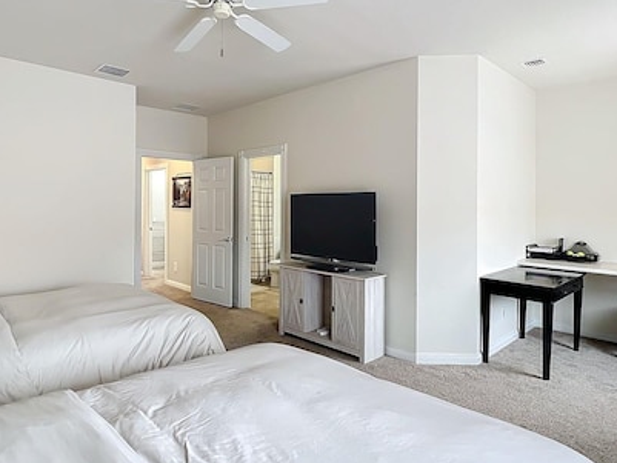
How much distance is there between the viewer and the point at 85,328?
245 centimetres

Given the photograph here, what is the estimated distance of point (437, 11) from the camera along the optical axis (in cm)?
281

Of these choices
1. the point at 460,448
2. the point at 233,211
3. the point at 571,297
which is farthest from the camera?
the point at 233,211

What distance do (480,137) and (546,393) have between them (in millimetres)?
2046

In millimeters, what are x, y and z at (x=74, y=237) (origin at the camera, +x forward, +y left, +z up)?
(4102, 2285, -52)

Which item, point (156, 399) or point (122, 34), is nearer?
point (156, 399)

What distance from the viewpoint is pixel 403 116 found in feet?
12.6

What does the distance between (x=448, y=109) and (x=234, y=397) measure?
10.2 feet

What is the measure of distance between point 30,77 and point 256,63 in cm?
206

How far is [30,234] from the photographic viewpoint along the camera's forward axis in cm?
381

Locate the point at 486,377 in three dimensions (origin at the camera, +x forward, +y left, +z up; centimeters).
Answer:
(352, -139, -114)

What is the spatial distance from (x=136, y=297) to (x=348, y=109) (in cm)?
261

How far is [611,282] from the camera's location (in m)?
4.41

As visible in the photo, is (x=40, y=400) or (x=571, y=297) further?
(x=571, y=297)

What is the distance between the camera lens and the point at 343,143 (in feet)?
14.1

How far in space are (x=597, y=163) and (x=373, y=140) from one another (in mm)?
2345

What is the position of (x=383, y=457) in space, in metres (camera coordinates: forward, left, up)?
(1.21, -0.20, -0.61)

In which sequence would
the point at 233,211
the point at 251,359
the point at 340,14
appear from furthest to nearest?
1. the point at 233,211
2. the point at 340,14
3. the point at 251,359

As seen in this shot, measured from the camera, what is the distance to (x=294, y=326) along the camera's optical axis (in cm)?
444

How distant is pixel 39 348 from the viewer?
7.33ft

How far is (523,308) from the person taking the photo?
4.54 metres

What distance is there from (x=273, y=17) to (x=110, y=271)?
303cm

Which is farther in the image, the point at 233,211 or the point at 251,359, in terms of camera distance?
the point at 233,211
